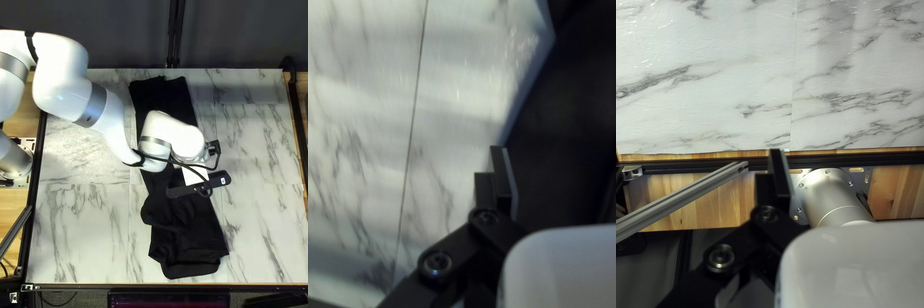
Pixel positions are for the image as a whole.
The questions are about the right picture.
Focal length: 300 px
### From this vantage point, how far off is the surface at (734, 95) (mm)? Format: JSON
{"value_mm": 496}

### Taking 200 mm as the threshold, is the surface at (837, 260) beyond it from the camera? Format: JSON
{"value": false}

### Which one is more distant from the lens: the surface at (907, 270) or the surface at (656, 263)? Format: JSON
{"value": "surface at (656, 263)"}

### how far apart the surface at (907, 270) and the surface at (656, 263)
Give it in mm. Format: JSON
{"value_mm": 1019}

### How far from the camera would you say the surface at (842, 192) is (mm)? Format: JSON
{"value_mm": 506}

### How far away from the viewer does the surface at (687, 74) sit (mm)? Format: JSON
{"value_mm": 470}

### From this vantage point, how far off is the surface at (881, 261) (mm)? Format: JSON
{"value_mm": 70}

